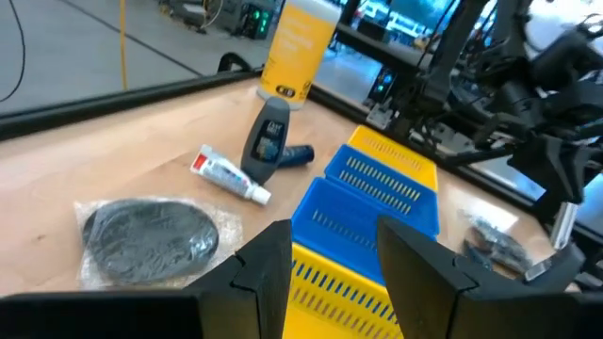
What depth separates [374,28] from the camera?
1.177 m

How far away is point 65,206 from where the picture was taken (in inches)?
10.63

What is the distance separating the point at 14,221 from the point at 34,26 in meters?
3.237

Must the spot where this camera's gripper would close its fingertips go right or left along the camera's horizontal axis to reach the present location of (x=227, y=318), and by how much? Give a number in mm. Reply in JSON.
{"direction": "left", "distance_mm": 21}

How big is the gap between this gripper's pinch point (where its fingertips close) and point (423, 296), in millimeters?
43

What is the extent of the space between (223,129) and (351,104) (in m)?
0.413

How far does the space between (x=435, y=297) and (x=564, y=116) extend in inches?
17.02

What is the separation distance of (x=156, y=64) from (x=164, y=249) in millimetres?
3055

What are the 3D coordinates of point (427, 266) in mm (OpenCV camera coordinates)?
(28, 22, 70)

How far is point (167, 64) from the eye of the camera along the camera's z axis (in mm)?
2922

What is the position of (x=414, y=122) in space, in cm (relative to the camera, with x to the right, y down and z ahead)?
(26.3, -11.9, 72.7)

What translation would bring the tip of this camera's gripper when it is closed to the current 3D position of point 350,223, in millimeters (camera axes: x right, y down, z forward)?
(46, 42, 259)

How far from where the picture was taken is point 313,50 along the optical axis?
588 mm

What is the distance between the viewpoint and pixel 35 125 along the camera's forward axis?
0.324 metres

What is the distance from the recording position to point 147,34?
11.103ft

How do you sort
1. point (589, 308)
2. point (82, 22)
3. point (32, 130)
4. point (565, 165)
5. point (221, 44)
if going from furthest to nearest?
1. point (221, 44)
2. point (82, 22)
3. point (565, 165)
4. point (32, 130)
5. point (589, 308)

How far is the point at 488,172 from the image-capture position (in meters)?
0.765

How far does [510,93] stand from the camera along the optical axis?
1.430ft

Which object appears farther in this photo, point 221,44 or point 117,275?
point 221,44

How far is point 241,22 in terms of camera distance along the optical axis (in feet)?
16.418

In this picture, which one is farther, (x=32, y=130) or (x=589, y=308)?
(x=32, y=130)

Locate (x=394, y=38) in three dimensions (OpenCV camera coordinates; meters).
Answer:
(0.362, -0.539, 1.216)

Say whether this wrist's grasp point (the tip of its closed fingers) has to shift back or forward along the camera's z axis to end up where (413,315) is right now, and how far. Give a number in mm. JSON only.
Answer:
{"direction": "back", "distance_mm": 31}

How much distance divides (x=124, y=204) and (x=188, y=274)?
8.9 centimetres

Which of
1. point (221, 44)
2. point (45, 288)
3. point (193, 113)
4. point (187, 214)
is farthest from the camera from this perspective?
point (221, 44)

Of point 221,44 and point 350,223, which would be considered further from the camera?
point 221,44

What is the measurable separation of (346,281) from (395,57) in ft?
3.491
